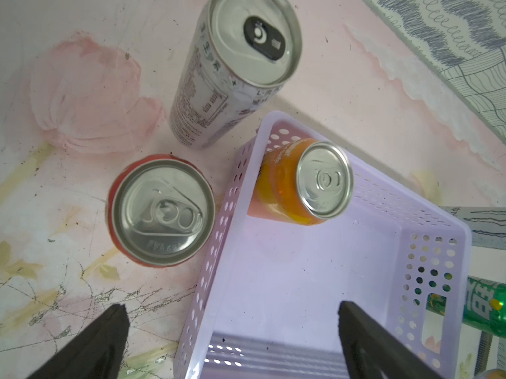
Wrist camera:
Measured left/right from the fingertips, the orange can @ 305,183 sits 0.05 m to the right.
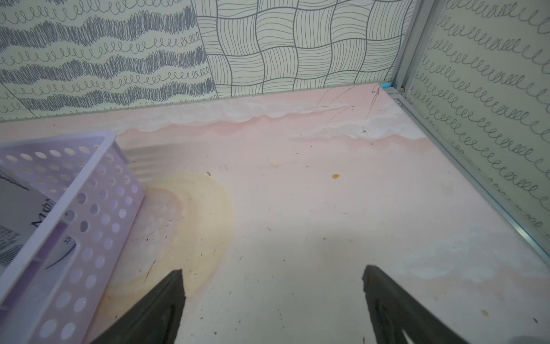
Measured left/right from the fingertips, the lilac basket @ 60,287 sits 0.15 m to the left.
